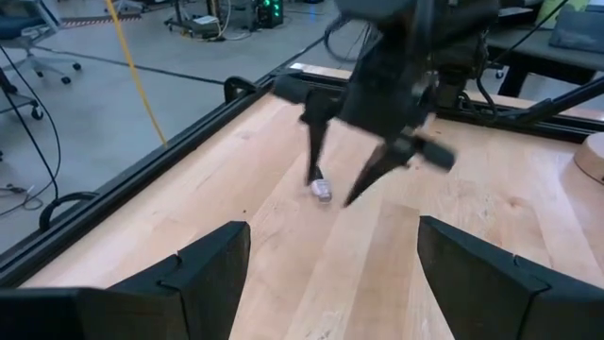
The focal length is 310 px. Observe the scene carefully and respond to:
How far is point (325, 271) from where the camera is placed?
31.1 cm

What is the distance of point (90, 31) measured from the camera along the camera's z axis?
4.241 metres

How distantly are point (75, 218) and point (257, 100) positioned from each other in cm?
38.8

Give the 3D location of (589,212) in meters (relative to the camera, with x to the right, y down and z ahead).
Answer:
(0.365, 0.051, 0.388)

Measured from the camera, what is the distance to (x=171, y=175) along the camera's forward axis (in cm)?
43.1

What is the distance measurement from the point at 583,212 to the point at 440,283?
17.21 inches

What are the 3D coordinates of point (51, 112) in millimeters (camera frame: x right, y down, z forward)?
(-2005, -478, 2397)

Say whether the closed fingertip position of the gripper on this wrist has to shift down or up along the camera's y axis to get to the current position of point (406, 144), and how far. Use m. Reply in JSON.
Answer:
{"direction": "up", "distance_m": 0.045}

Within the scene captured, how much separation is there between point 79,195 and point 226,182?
3.864 feet

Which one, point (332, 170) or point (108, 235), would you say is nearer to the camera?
point (108, 235)

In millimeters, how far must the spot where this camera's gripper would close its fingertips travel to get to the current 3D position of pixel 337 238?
244

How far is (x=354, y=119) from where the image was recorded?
0.812 feet

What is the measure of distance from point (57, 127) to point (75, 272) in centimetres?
252.2

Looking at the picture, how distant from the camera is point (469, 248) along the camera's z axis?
3.08 inches

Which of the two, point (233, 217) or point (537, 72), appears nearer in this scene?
point (233, 217)

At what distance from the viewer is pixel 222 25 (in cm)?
441.9

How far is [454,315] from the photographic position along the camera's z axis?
0.084 m

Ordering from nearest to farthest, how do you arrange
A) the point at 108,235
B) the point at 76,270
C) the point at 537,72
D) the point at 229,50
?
the point at 76,270 → the point at 108,235 → the point at 537,72 → the point at 229,50

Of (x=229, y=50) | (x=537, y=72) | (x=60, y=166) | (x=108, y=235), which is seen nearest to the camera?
(x=108, y=235)

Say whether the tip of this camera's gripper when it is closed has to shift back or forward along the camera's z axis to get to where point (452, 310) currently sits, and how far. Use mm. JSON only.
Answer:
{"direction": "back", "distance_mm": 24}

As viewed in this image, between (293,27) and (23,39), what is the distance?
323.5 cm

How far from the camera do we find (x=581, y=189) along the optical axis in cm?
42.6

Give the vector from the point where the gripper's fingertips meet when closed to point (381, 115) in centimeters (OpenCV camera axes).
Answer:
(5.0, -6.4, 12.7)

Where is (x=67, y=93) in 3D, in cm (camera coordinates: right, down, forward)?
(-210.9, -71.3, 269.1)

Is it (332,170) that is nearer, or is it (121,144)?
(332,170)

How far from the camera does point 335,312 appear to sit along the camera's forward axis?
0.910 feet

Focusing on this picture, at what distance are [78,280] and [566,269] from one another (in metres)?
0.497
